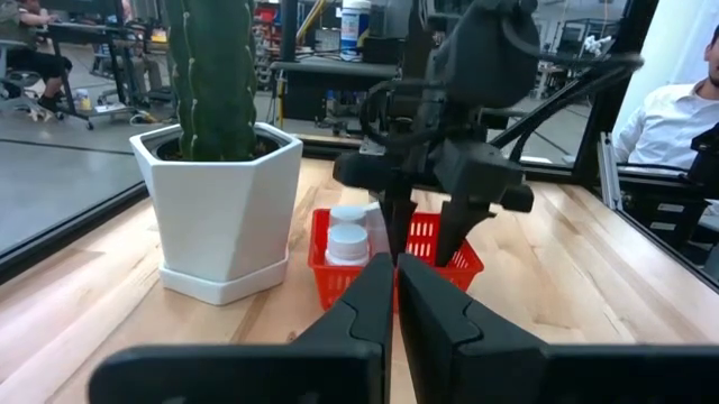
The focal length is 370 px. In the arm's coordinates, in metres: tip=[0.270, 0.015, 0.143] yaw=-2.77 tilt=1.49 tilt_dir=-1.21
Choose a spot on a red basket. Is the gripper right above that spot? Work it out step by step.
Red basket: at (333, 276)
Going straight down, the gripper lands: below the picture
Error right in the picture ≈ -0.027 m
Error up in the picture ≈ 0.179 m
Picture right, in the arm's axes = (cos(yaw), sin(yaw)) = (cos(-2.77), sin(-2.77)) = (-0.932, -0.363)
Picture up, in the arm's axes = (-sin(yaw), cos(yaw)) = (0.363, -0.932)
Move = error right × picture right + error up × picture up = -0.027 × (-0.932, -0.363) + 0.179 × (0.363, -0.932) = (0.090, -0.157) m
New position = tip + move = (0.270, 0.015) + (0.090, -0.157) = (0.360, -0.142) m
Length of the move = √(0.090² + (-0.157)²) = 0.181 m
Lined up (within 0.02 m)? 0.181 ≥ 0.02, so no
